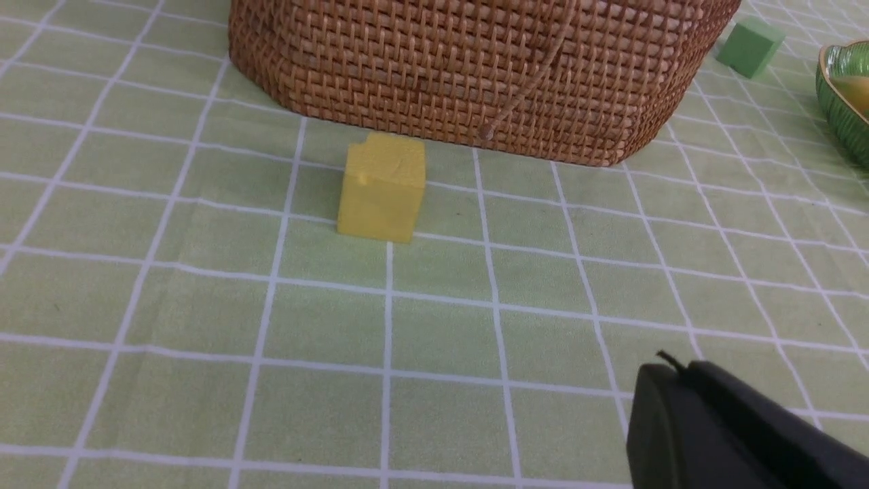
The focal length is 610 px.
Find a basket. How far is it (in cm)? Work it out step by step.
Location: (476, 67)
Edge pixels: (254, 83), (690, 83)
Apparent size = 690 − 254 = 436 px
Physical size ≈ 24.6 cm
Distance = focal length × physical size / apparent size = 610 × 24.6 / 436 = 34.4 cm
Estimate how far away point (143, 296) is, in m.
0.230
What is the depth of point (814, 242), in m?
0.409
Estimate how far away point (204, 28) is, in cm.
37.7
